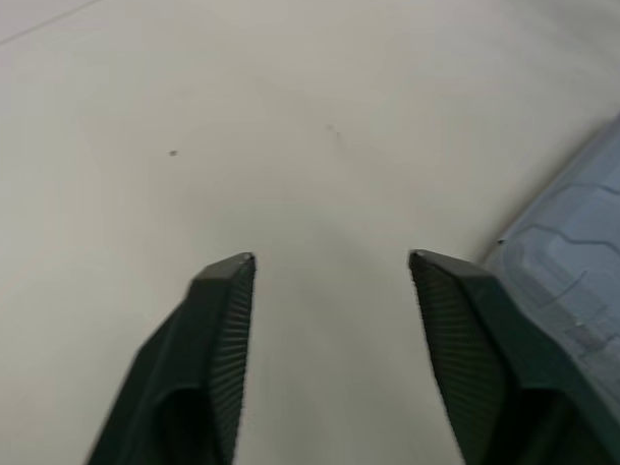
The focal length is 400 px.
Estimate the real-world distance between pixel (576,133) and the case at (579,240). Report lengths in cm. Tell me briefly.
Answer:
The vector from pixel (576,133) to the case at (579,240) has a length of 8.1 cm.
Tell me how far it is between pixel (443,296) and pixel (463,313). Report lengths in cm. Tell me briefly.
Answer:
Between pixel (443,296) and pixel (463,313), the distance is 1.0 cm.
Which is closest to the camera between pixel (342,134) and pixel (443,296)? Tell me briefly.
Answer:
Of the two, pixel (342,134) and pixel (443,296), the one nearest the camera is pixel (443,296).
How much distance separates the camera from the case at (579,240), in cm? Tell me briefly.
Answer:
The range from the camera to the case at (579,240) is 19.3 cm.
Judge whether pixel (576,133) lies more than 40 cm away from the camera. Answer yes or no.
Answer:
No.
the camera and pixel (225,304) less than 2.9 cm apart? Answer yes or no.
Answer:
No.
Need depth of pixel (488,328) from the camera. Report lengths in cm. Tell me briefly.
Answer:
Pixel (488,328) has a depth from the camera of 6.3 cm.
